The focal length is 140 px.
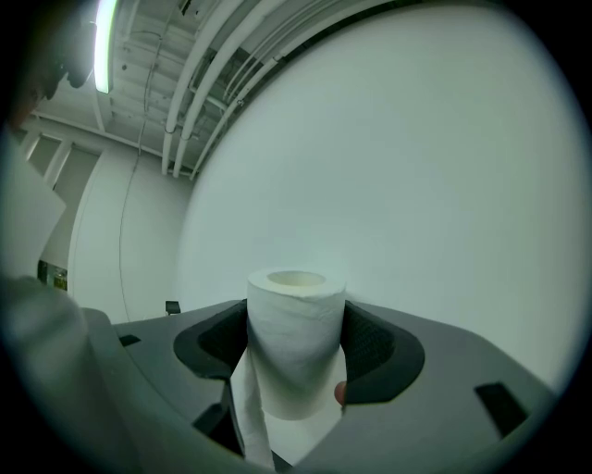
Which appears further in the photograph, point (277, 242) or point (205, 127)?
point (205, 127)

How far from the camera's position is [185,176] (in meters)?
1.716

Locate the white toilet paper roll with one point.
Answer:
[294,334]

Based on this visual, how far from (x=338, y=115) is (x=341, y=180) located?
0.126 meters

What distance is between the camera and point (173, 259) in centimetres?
147.5

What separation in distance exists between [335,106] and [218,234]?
0.404m

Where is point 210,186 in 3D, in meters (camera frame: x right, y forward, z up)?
(-0.477, 0.686, 0.264)

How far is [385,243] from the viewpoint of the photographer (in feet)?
0.330

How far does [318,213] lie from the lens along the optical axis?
0.153m

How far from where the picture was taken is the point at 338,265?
0.407 feet

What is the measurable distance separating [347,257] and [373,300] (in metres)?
0.042

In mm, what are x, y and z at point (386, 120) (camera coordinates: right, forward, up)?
(104, 117, 130)

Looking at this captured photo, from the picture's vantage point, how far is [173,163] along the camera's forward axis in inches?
55.93

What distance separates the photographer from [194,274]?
518 mm

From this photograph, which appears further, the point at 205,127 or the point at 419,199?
the point at 205,127

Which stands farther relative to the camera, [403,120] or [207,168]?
[207,168]

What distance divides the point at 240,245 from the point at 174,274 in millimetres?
1940

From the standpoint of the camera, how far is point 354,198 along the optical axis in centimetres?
12.8
